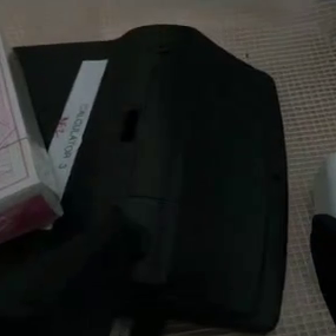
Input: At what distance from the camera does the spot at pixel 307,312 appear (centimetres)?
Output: 14 centimetres
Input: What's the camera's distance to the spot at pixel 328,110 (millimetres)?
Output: 188 millimetres
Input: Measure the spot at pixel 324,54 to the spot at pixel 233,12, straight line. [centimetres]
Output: 6 centimetres
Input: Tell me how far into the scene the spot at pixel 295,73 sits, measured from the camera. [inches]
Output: 8 inches
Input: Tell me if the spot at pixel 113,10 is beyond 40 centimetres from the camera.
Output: no
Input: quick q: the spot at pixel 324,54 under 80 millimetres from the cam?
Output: no
